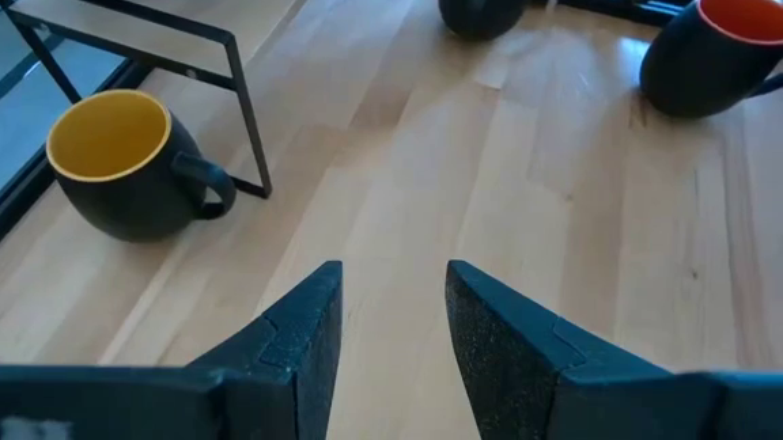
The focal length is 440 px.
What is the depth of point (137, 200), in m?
0.319
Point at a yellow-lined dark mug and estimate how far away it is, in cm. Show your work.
Pixel: (135, 174)
Endpoints: (74, 106), (184, 226)
Apparent size = √((184 - 74)² + (226 - 106)²) = 163 px
Actual size ≈ 12.2 cm
Distance = focal length × actual size / apparent size = 440 × 12.2 / 163 = 32.9 cm
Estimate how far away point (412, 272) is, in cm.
38.0
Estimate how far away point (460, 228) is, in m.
0.404
